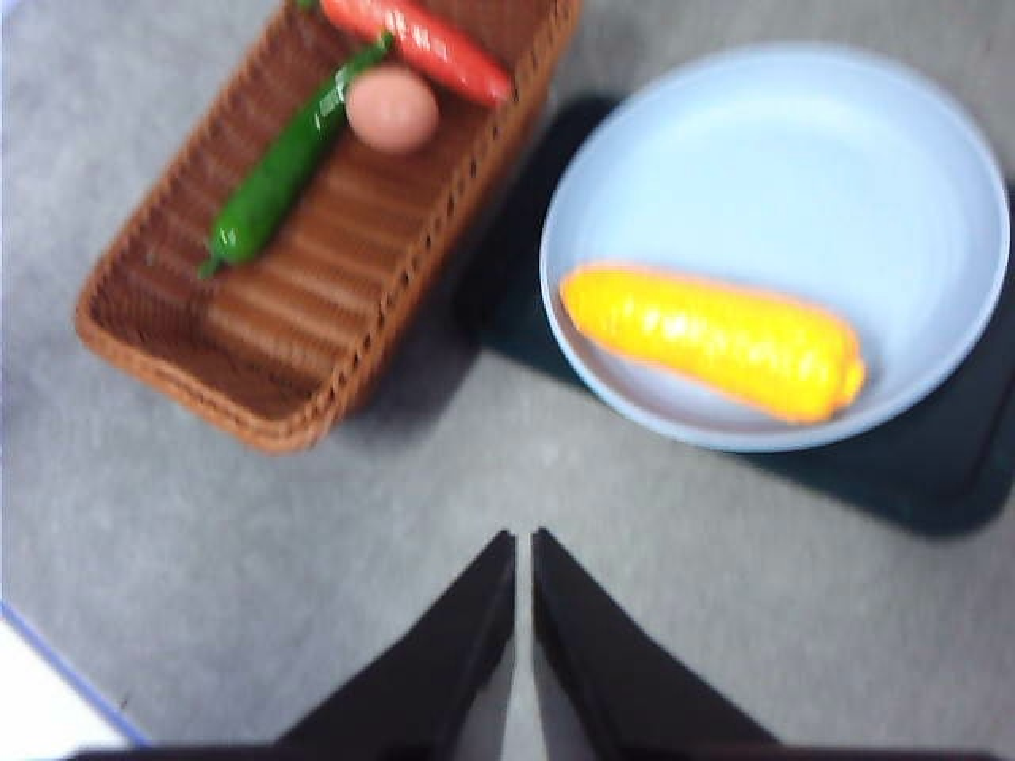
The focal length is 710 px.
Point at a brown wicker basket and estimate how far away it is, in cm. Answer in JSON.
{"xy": [273, 347], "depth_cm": 41.8}
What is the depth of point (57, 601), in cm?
40.7
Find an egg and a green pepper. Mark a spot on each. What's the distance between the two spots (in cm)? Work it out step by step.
Egg: at (392, 110), depth: about 41.0 cm
Green pepper: at (259, 205), depth: about 42.4 cm
Offset in the image plane: about 9.6 cm
Depth offset = 42.4 - 41.0 = 1.4 cm
Distance = sqrt(offset in the image plane^2 + depth offset^2) = sqrt(9.6^2 + 1.4^2) = 9.7 cm
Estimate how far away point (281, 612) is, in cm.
36.1
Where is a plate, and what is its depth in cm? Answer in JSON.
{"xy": [815, 173], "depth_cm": 35.5}
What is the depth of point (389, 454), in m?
0.377
